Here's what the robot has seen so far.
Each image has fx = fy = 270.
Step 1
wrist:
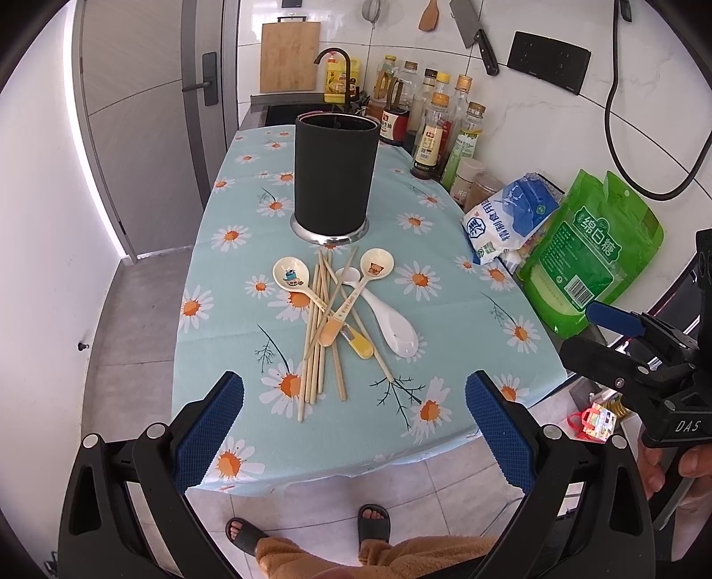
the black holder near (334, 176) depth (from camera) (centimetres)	30.7
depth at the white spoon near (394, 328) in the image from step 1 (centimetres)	28.3
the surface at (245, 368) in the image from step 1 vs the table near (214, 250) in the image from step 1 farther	table near (214, 250) in the image from step 1
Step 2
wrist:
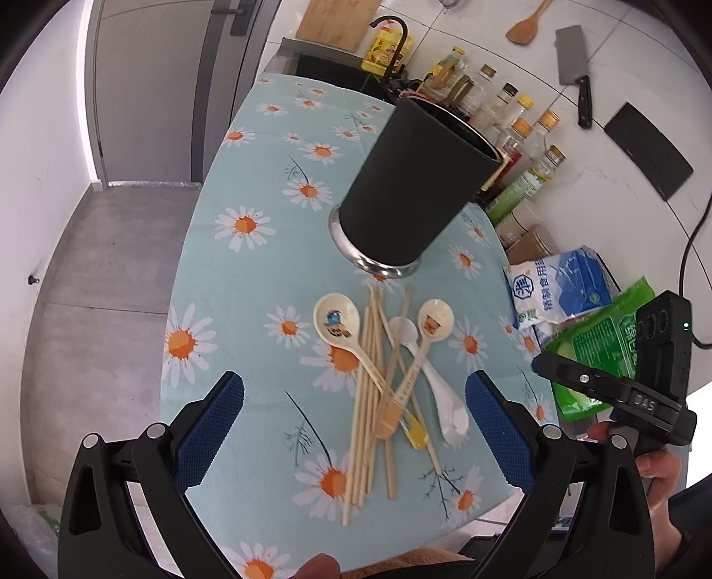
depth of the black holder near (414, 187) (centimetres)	21.0
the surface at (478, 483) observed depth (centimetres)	21.3
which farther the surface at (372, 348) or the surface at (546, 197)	surface at (546, 197)
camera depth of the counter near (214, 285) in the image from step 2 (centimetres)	21.3
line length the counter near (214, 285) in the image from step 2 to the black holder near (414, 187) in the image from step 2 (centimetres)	18.7
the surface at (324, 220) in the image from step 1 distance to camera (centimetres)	35.8
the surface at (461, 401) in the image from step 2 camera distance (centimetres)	25.6
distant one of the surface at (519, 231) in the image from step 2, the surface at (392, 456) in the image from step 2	surface at (519, 231) in the image from step 2
